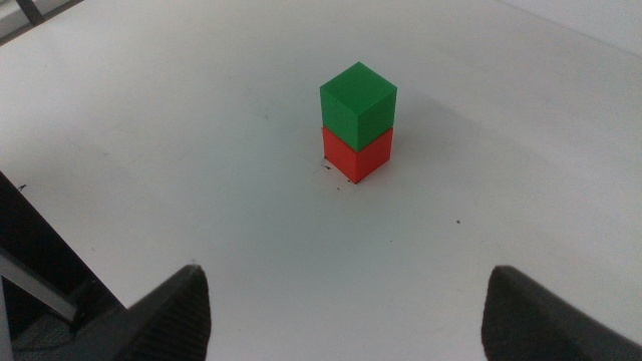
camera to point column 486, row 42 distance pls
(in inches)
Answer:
~22.6 inches
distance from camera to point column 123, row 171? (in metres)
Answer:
~0.494 metres
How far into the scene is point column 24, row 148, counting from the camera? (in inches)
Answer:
~20.6 inches
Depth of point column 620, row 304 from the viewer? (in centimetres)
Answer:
~38.6 centimetres
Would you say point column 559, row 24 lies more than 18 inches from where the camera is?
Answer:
Yes
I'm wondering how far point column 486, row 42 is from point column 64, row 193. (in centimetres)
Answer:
~52.3 centimetres
